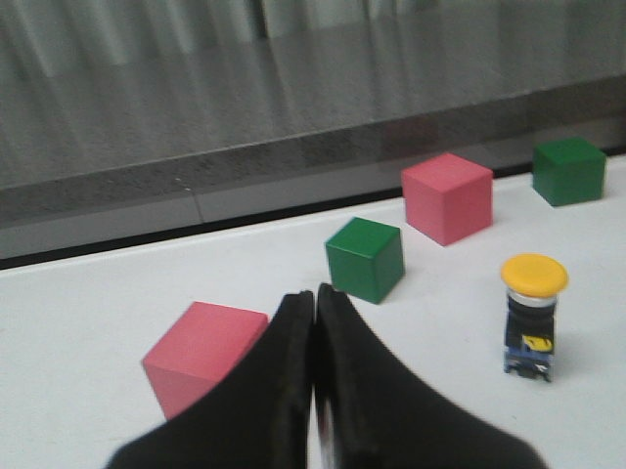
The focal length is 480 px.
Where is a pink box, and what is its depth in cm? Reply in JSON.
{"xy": [446, 190], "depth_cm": 42.8}
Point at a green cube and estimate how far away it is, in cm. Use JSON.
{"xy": [364, 251], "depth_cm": 38.6}
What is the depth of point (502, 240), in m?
0.450
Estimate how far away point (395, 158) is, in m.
0.522
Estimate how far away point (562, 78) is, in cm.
51.5
